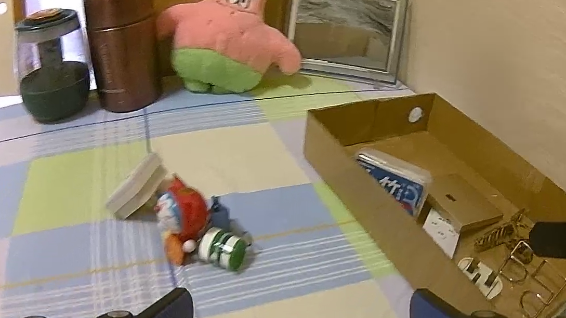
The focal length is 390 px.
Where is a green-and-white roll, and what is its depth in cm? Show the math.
Location: (225, 251)
Opposite edges: (199, 240), (244, 256)
Size in pixels = √((244 − 199)² + (256 − 240)²) = 48 px
True size ≈ 4.3 cm
Depth = focal length × true size / size in pixels = 390 × 4.3 / 48 = 34.9 cm
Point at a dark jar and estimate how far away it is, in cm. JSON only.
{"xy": [51, 69], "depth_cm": 47.5}
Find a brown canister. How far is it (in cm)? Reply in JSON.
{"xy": [122, 43], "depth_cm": 48.3}
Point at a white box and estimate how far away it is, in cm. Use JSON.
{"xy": [137, 187], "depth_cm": 34.7}
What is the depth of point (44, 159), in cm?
43.6
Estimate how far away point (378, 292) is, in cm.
33.8
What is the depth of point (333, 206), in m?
0.422
